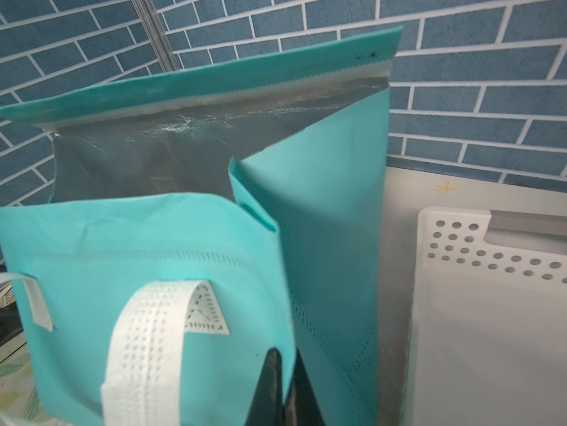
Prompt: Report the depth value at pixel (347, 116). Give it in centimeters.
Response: 9.1 centimeters.

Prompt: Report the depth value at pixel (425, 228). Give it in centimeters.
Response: 27.7 centimeters.

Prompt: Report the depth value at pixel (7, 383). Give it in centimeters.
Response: 30.2 centimeters.

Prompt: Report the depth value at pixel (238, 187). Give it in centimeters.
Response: 7.9 centimeters.

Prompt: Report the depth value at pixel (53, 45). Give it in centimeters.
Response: 50.5 centimeters.

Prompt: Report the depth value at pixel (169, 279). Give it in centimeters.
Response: 10.1 centimeters.

